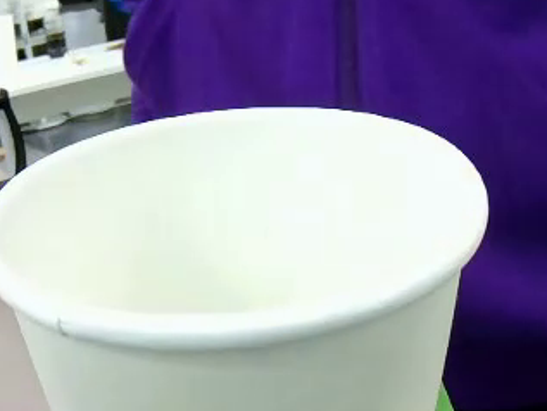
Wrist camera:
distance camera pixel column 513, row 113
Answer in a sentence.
Relative to the camera, pixel column 513, row 113 sits at a depth of 23.5 cm.
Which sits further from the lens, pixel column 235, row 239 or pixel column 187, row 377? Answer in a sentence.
Of the two, pixel column 187, row 377 and pixel column 235, row 239, the farther is pixel column 235, row 239.
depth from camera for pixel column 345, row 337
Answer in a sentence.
In this image, the depth of pixel column 345, row 337 is roughly 7.2 cm.
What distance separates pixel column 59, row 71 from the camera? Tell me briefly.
Pixel column 59, row 71 sits 160.6 cm from the camera.
